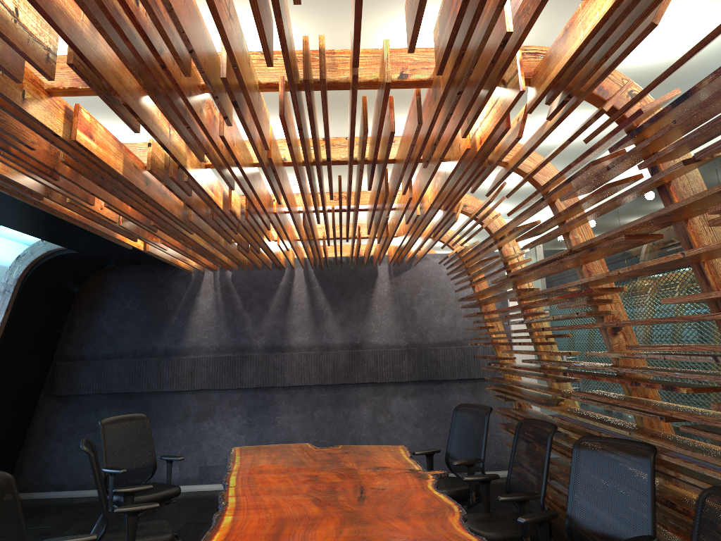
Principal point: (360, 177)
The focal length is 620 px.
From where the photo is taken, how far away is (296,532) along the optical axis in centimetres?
349

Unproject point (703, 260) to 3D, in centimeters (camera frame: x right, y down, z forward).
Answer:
(159, 38, 285)

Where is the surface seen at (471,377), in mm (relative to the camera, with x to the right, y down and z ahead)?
(1571, 2833, 8747)

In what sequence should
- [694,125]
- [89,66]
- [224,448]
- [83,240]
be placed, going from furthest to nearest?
[224,448], [83,240], [694,125], [89,66]

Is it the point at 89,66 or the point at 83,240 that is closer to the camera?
the point at 89,66

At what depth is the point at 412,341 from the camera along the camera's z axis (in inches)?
349

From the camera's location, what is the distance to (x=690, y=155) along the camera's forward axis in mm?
3013

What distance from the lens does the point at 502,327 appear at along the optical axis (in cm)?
735

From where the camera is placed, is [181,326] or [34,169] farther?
[181,326]

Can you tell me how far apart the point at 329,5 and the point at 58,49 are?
1.66 metres

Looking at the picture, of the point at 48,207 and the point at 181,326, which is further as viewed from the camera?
the point at 181,326

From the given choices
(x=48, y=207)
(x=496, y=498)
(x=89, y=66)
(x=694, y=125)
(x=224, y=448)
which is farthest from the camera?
(x=224, y=448)

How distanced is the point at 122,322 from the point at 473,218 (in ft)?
19.1

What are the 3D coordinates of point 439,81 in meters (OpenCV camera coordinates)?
(0.37, -0.45, 2.91)

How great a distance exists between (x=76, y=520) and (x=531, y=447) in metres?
5.51

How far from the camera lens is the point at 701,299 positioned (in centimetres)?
267

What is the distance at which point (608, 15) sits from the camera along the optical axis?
2.19 metres

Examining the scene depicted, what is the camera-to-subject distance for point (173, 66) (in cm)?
253

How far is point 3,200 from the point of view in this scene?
490 cm

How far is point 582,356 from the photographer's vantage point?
7030 millimetres

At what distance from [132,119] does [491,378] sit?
5.59 metres

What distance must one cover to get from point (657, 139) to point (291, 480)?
12.5 feet

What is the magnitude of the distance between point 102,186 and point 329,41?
1.83m
